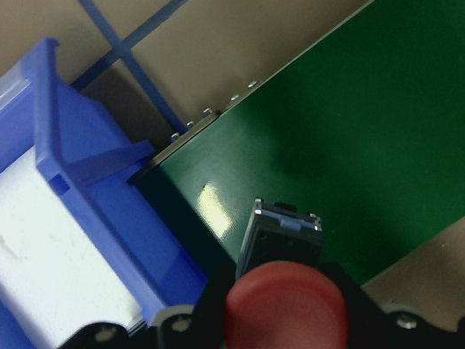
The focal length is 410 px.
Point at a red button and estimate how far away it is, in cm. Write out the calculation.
Pixel: (283, 305)
Endpoints: (226, 305), (345, 305)
Size in the image = 345 - 226 = 119 px
Real size ~ 3.5 cm
Distance from the camera = focal length * real size / size in the image = 410 * 3.5 / 119 = 12.1 cm
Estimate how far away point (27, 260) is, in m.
0.344
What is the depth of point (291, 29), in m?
0.325
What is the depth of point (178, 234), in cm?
28.6
